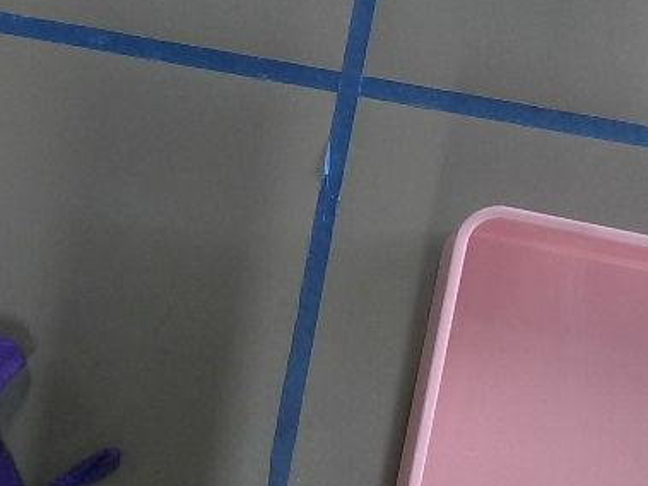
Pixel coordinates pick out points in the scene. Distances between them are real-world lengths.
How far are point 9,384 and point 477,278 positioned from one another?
22.3cm

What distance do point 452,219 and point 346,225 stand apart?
0.049 metres

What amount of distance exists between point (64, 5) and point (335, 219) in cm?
16.2

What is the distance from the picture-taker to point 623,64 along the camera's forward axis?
0.361 meters

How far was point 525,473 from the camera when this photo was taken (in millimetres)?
369

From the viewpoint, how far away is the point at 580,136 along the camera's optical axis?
1.191 feet

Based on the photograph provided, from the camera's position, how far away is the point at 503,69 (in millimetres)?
363

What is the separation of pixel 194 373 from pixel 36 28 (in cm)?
17.8

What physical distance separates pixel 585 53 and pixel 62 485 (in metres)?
0.314

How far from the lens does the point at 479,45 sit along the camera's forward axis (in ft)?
1.189

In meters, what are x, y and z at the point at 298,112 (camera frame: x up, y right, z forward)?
(0.061, -0.012, 0.367)

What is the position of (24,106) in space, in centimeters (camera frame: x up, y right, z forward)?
(6.4, -14.0, 37.1)

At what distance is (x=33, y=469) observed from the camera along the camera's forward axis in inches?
14.92

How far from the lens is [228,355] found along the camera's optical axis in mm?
373

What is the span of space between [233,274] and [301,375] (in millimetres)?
57

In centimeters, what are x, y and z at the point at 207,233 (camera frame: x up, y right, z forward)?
(0.5, -5.4, 37.1)

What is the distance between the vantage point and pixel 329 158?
367 mm

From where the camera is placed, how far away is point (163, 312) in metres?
0.373
